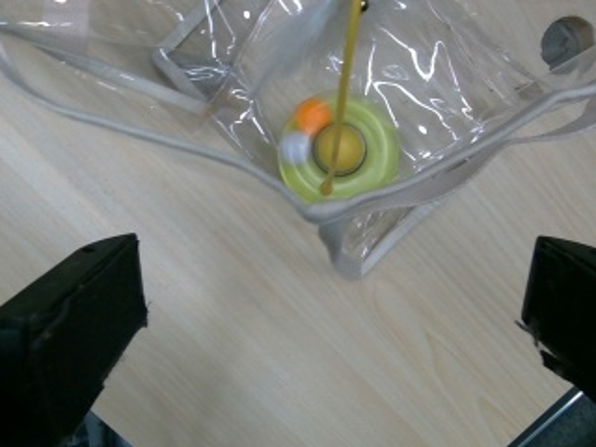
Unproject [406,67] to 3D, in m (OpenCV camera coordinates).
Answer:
(0.090, -0.129, 0.334)

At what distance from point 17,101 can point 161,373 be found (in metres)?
0.248

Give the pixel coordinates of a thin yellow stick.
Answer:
(345, 77)

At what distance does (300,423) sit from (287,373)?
5.0 centimetres

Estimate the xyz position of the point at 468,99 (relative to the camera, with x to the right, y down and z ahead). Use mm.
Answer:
(144, -105, 341)

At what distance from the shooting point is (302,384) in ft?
1.175

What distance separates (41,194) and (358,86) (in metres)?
0.270

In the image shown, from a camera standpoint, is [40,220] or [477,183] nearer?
[40,220]

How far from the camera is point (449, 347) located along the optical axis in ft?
1.204

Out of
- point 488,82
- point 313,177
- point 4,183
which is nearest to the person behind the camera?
point 313,177

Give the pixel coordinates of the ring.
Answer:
(373,162)

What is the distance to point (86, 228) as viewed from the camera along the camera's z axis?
0.326 metres

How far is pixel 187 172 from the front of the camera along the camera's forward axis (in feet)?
1.079

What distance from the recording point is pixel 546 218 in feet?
1.182

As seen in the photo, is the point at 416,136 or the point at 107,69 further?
the point at 416,136

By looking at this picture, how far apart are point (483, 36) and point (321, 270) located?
0.239 metres

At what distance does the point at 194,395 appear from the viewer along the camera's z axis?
1.150 ft

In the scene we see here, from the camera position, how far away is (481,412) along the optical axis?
1.238ft

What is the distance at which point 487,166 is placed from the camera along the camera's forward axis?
0.350 m
